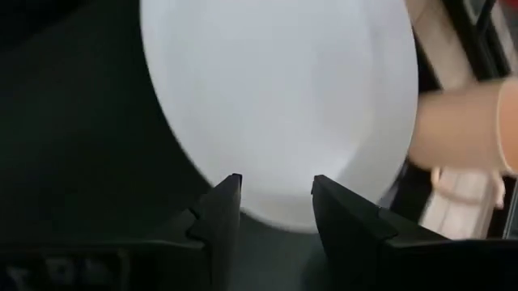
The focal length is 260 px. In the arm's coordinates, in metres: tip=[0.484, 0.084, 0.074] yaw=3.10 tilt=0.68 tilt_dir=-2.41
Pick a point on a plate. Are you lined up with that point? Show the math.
Plate: pixel (275, 97)
Spot straight below the gripper: (213, 182)
Offset right in the image ~ 0.046 m
Offset up in the image ~ 0.064 m
Image right, in the arm's axes = (cos(yaw), sin(yaw)) = (cos(3.10), sin(3.10)) = (-0.999, 0.042)
Image up, in the arm's axes = (-sin(yaw), cos(yaw)) = (-0.042, -0.999)
Move = offset right * image right + offset up * image up = 0.046 * (-0.999, 0.042) + 0.064 * (-0.042, -0.999) = (-0.049, -0.062) m
Goal = tip + move = (0.484, 0.084) + (-0.049, -0.062) = (0.435, 0.022) m
Distance to move = sqrt((-0.049)**2 + (-0.062)**2) = 0.079 m
Lined up (within 0.02 m)? 0.079 >= 0.02, so no
